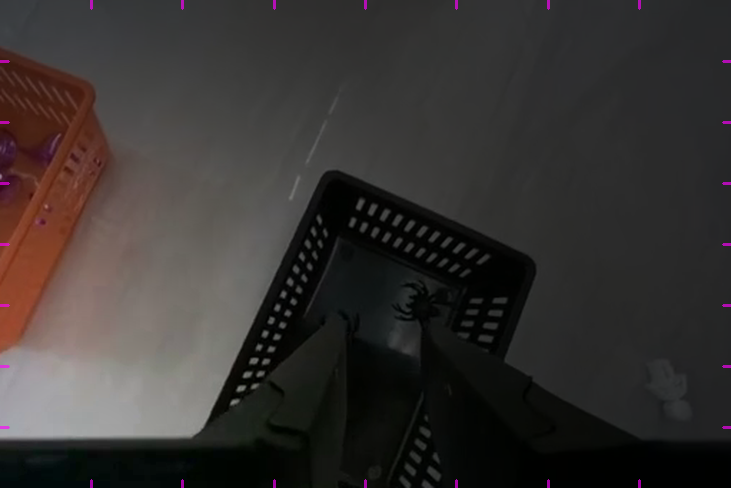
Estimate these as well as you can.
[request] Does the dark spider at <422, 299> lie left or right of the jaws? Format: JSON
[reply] {"result": "right"}
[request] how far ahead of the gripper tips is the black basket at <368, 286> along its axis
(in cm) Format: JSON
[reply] {"result_cm": 14.9}
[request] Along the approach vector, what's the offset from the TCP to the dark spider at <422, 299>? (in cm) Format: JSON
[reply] {"result_cm": 14.7}
